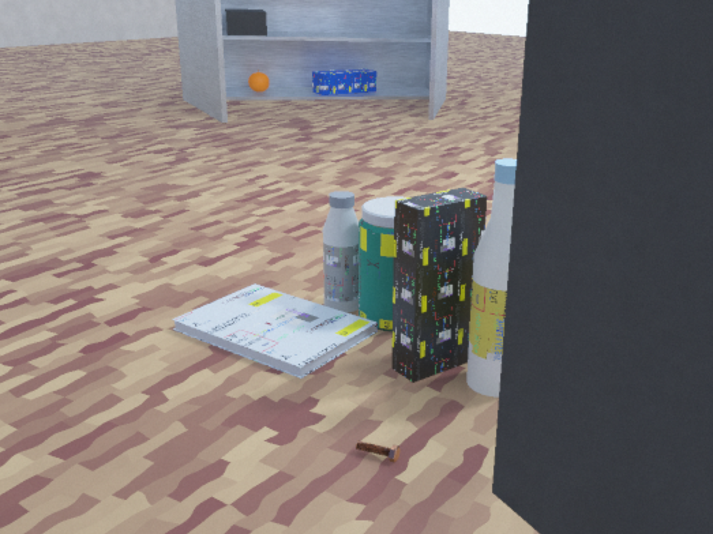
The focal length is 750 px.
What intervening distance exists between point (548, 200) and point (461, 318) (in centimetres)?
46.3

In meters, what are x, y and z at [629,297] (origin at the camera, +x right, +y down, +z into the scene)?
(0.109, 0.012, 0.294)

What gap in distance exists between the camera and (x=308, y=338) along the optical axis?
32.97 inches

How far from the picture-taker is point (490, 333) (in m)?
0.72

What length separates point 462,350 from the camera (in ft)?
2.61

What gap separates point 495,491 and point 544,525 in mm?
39

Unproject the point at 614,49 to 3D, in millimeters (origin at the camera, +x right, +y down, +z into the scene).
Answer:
(98, -83, 278)

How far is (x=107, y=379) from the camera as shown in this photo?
788 millimetres

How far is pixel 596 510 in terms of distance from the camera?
0.33 metres

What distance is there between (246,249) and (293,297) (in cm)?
22.4

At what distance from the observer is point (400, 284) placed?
29.60 inches

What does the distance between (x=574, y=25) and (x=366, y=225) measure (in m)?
0.56

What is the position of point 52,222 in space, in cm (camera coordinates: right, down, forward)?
(-47.8, -7.0, 125.6)

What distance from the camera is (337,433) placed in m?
0.69

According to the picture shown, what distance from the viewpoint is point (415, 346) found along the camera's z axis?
2.476 ft

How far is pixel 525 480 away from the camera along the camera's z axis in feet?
1.24

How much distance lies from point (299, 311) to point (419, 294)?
0.697 ft
